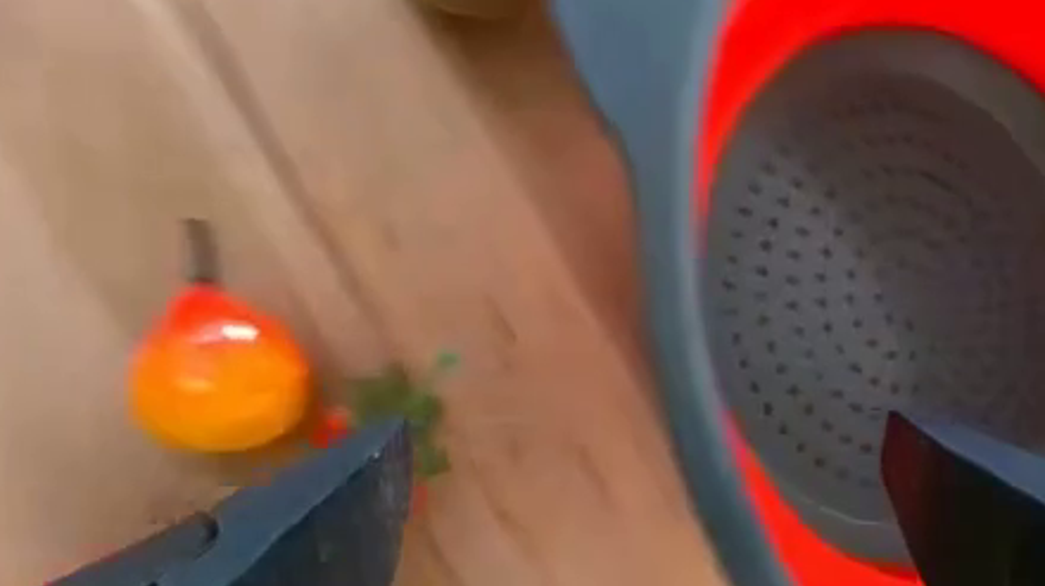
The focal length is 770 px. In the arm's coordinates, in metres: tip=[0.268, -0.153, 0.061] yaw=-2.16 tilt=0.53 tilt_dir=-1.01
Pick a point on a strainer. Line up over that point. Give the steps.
Strainer: at (929, 236)
Going straight down, the gripper lands at: (663, 436)
Offset right in the image ≈ 0.096 m
Offset up in the image ≈ 0.049 m
Image right, in the arm's axes = (cos(yaw), sin(yaw)) = (cos(-2.16), sin(-2.16)) = (-0.556, -0.831)
Image up, in the arm's axes = (-sin(yaw), cos(yaw)) = (0.831, -0.556)
Move = offset right × image right + offset up × image up = 0.096 × (-0.556, -0.831) + 0.049 × (0.831, -0.556) = (-0.013, -0.107) m
Target = tip + move = (0.268, -0.153) + (-0.013, -0.107) = (0.255, -0.260) m
Length of the move = √((-0.013)² + (-0.107)²) = 0.108 m
Lined up before the move (within 0.02 m)? 0.108 ≥ 0.02, so no
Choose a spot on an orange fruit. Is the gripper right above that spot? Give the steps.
Orange fruit: at (222, 376)
Going straight down, the gripper lands at: (663, 436)
Offset right in the image ≈ -0.069 m
Offset up in the image ≈ 0.009 m
Image right, in the arm's axes = (cos(yaw), sin(yaw)) = (cos(-2.16), sin(-2.16)) = (-0.556, -0.831)
Image up, in the arm's axes = (-sin(yaw), cos(yaw)) = (0.831, -0.556)
Move = offset right × image right + offset up × image up = -0.069 × (-0.556, -0.831) + 0.009 × (0.831, -0.556) = (0.046, 0.052) m
Target = tip + move = (0.268, -0.153) + (0.046, 0.052) = (0.314, -0.101) m
Length of the move = √(0.046² + 0.052²) = 0.069 m
Lined up (within 0.02 m)? 0.069 ≥ 0.02, so no
